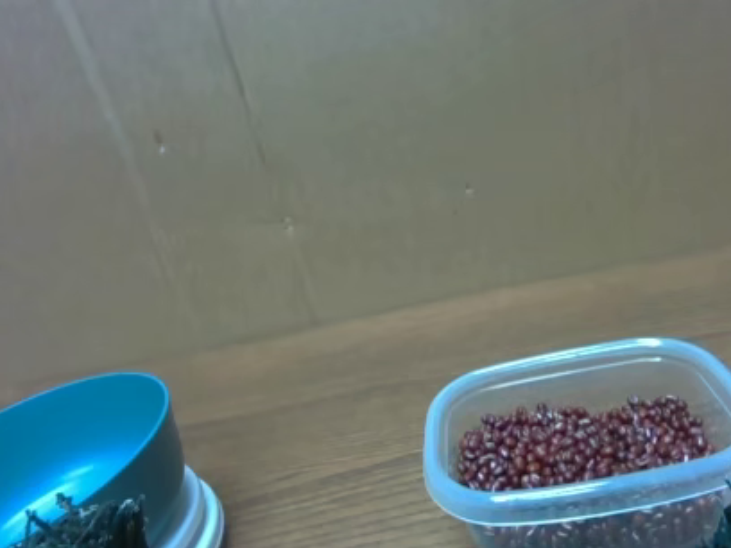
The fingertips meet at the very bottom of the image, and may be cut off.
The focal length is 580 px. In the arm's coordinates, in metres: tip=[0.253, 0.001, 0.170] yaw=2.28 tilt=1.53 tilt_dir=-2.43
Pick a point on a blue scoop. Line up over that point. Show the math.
Blue scoop: at (85, 445)
Spot straight below the gripper: below the image
Offset right in the image ≈ -0.270 m
Offset up in the image ≈ 0.243 m
Image right, in the arm's axes = (cos(yaw), sin(yaw)) = (cos(2.28), sin(2.28)) = (-0.651, 0.759)
Image up, in the arm's axes = (-sin(yaw), cos(yaw)) = (-0.759, -0.651)
Move = offset right × image right + offset up × image up = -0.270 × (-0.651, 0.759) + 0.243 × (-0.759, -0.651) = (-0.009, -0.363) m
Target = tip + move = (0.253, 0.001) + (-0.009, -0.363) = (0.244, -0.362) m
Length of the move = √((-0.009)² + (-0.363)²) = 0.363 m
Lined up already (within 0.02 m)? 0.363 ≥ 0.02, so no
